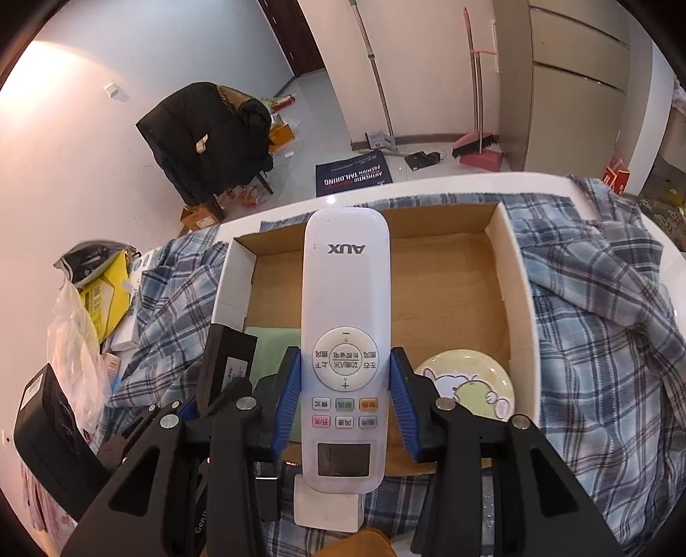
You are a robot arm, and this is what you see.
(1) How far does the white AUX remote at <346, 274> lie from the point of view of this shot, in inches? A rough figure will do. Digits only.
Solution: 5
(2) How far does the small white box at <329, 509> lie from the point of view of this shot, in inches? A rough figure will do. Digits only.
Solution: 5
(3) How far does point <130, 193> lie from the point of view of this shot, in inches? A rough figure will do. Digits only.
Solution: 48
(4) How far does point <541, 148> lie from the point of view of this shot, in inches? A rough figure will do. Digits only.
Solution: 32
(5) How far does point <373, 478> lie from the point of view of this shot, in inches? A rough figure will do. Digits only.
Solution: 4
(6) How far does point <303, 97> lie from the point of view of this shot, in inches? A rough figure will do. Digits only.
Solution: 97
